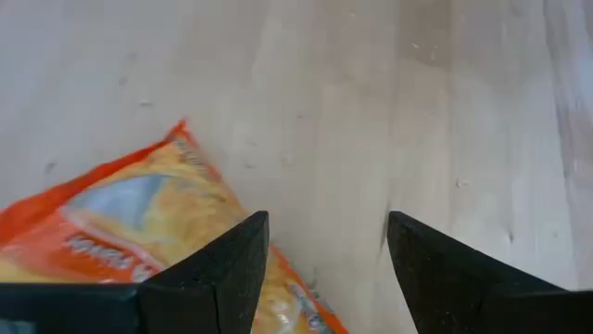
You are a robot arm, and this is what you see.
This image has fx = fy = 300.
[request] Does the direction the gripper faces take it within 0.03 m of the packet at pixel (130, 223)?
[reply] No.
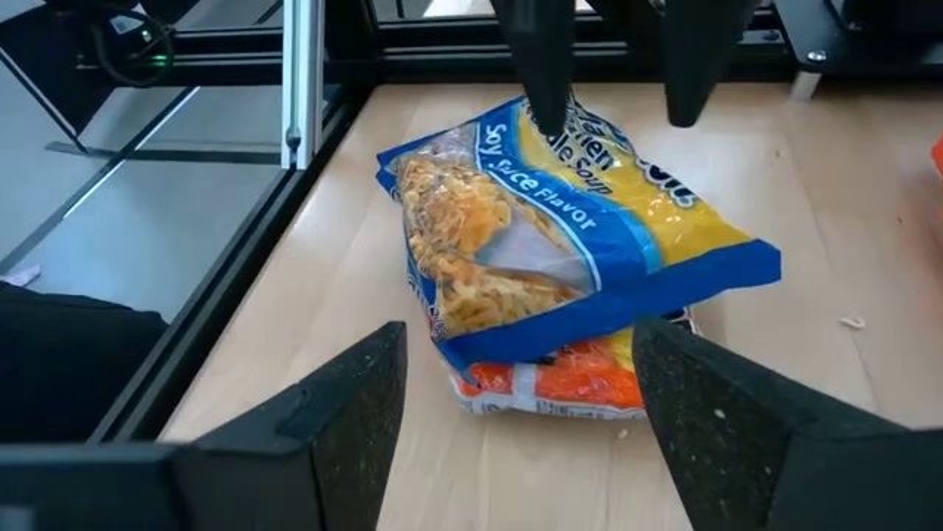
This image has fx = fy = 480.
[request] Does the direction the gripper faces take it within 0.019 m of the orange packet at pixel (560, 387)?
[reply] No.
